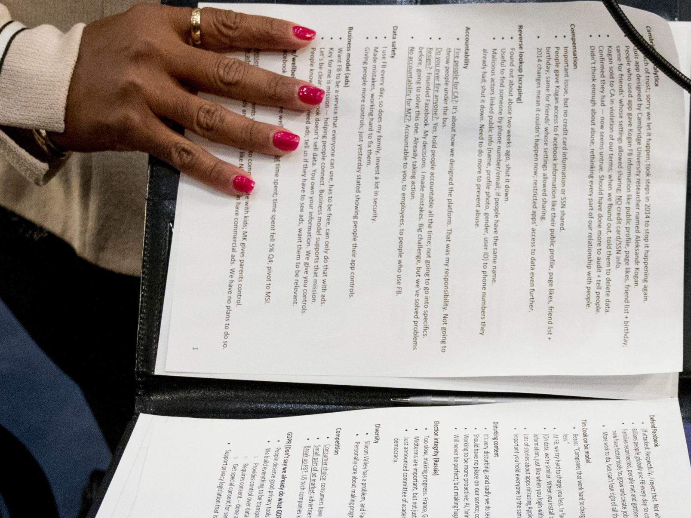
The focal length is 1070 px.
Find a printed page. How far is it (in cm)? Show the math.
Position in the image: (482, 382)
Edge pixels: (159, 374), (675, 374)
Size in the image = 675 - 159 = 516 px
Physical size ≈ 27.9 cm
Depth = focal length · physical size / size in the image = 1070 · 27.9 / 516 = 57.9 cm
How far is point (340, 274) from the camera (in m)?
0.58
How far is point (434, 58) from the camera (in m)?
0.60
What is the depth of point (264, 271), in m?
0.58
